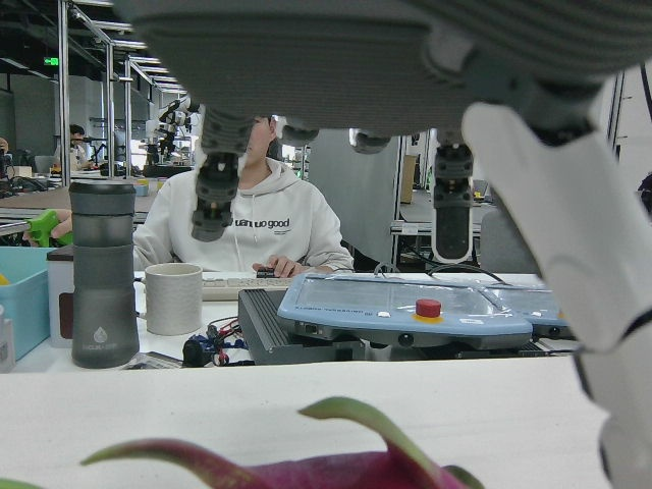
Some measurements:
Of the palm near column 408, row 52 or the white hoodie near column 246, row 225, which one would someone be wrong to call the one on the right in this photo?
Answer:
the white hoodie
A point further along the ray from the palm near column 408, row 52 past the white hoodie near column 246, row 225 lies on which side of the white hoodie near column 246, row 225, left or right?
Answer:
left
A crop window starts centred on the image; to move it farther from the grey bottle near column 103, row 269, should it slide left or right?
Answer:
right
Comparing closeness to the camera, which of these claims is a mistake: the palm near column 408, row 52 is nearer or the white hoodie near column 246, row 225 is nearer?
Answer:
the white hoodie is nearer
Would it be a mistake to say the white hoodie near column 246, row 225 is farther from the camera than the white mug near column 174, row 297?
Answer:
no
